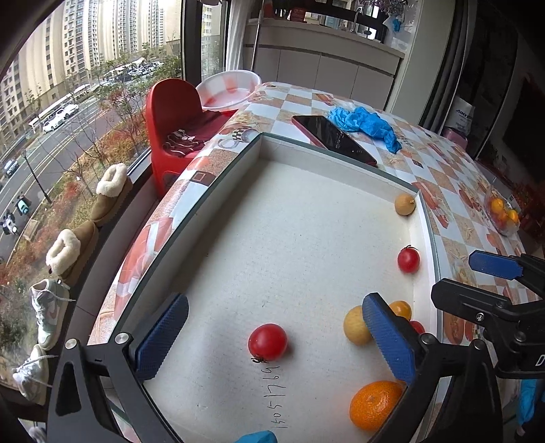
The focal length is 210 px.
Input: Give me the direct distance from the surface at (355, 363) to the red cherry tomato @ (267, 342).
Output: About 71 millimetres
Input: Give me the direct distance from the shallow white-lined tray @ (307, 218) to the red chair @ (174, 112).
Output: About 813 millimetres
Input: Give me the direct distance from the surface at (229, 174) to the red-cased phone @ (336, 138).
Output: About 209 millimetres
Input: Give me the direct distance from the pale yellow fruit @ (356, 325) to the tan longan @ (404, 204).
Output: About 161 millimetres
